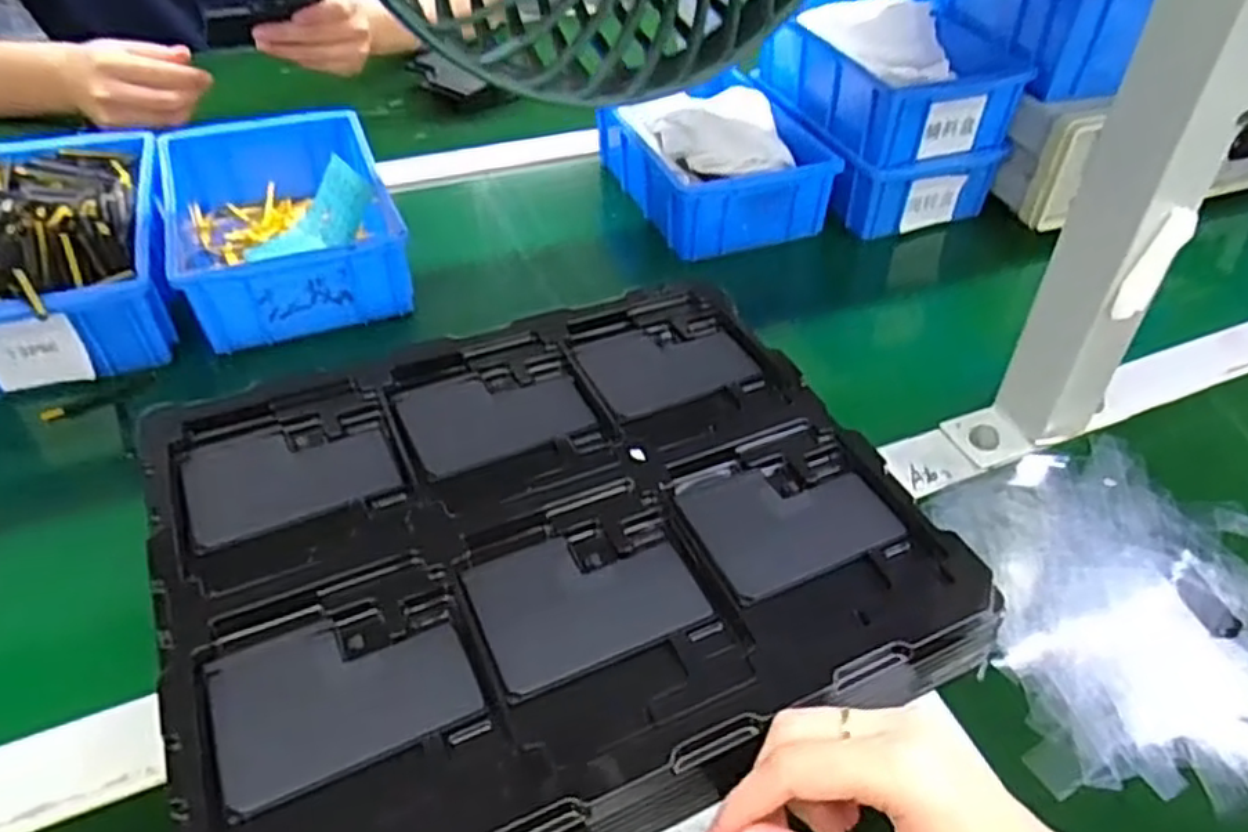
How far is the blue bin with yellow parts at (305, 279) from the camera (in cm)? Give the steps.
Endpoints: (165, 273), (403, 221)
Actual size ≈ 17.0 cm
Size in pixels = √((403 − 165)² + (273 − 221)²) = 244 px
Focal length ≈ 850 px
Distance = focal length × actual size ÷ size in pixels = 850 × 17.0 ÷ 244 = 59.2 cm
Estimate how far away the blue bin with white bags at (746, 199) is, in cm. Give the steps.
Endpoints: (633, 203), (827, 145)
Actual size ≈ 16.4 cm
Size in pixels = √((827 − 633)² + (203 − 145)²) = 202 px
Distance = focal length × actual size ÷ size in pixels = 850 × 16.4 ÷ 202 = 69.0 cm
